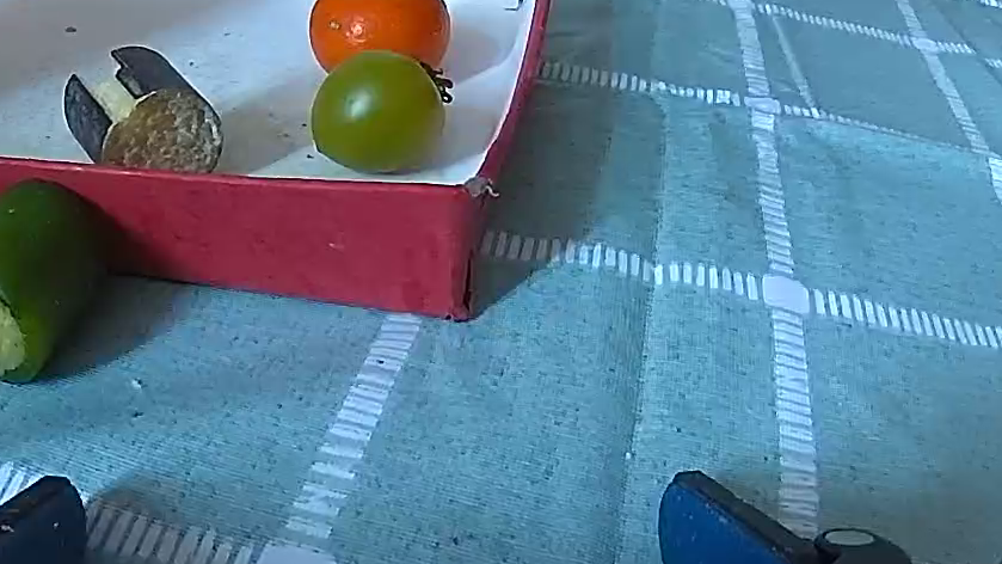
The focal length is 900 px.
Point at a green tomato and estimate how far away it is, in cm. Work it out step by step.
Position in the image: (375, 111)
Endpoints: (317, 92), (440, 133)
Span in pixels = √((440 - 317)² + (133 - 92)²) = 130 px
True span ≈ 3.4 cm
Distance = focal length × true span / span in pixels = 900 × 3.4 / 130 = 23.5 cm
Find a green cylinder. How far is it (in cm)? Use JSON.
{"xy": [19, 295], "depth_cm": 16.8}
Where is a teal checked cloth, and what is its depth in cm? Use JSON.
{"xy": [799, 253], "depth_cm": 21.5}
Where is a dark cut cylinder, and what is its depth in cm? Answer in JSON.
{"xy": [142, 114], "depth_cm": 21.1}
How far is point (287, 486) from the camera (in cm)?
15.8
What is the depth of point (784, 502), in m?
0.154
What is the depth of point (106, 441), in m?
0.166
